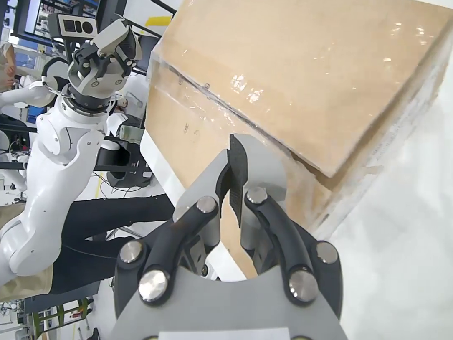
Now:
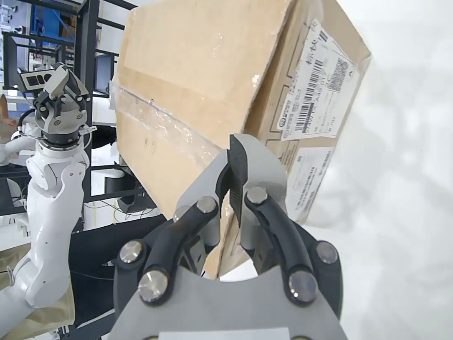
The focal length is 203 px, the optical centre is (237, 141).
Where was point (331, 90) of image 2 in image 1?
[409, 124]
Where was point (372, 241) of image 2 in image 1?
[397, 274]
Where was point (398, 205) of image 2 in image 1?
[433, 246]
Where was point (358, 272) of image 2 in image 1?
[376, 300]
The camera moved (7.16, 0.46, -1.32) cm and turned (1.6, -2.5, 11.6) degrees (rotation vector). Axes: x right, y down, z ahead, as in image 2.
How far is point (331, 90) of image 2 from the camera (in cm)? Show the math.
Same point in image 1: (409, 124)
Lens distortion: too large to triangulate
Depth ≈ 18.6 cm
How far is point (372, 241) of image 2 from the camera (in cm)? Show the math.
Same point in image 1: (397, 274)
Lens distortion: too large to triangulate
Depth ≈ 22.8 cm
